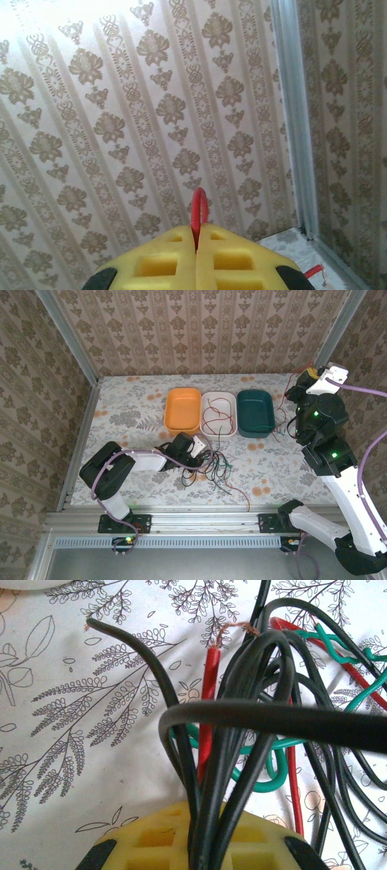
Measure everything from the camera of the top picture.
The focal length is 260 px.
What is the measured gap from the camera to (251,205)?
703 millimetres

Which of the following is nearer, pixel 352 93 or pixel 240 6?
pixel 352 93

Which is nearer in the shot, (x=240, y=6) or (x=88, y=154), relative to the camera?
(x=240, y=6)

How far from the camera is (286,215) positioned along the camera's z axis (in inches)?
29.14

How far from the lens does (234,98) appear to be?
1.951 ft

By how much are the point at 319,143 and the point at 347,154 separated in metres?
0.088

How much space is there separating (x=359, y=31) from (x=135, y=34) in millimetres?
395

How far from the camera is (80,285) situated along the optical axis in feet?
2.210

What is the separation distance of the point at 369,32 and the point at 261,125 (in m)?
0.295

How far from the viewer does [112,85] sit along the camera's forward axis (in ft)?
1.746

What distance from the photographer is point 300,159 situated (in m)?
0.648

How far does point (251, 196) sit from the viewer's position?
69.3 cm

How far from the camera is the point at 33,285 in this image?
64.7cm

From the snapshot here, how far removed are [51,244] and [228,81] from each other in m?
0.578

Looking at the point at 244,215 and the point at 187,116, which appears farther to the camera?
the point at 244,215

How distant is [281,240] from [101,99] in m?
0.591

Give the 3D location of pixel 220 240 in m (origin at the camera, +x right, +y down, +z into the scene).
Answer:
(0.008, 0.029, 0.079)

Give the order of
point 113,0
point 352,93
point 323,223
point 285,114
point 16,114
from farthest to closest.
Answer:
point 323,223 > point 285,114 > point 16,114 > point 113,0 > point 352,93

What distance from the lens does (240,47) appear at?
0.558 metres

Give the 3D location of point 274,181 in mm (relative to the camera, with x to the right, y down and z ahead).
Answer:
(220, 98, 693)

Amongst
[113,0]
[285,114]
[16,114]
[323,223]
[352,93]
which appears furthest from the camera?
[323,223]

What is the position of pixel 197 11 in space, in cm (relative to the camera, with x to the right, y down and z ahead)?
(0.7, -27.4, 51.7)

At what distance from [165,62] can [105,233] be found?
1.450ft
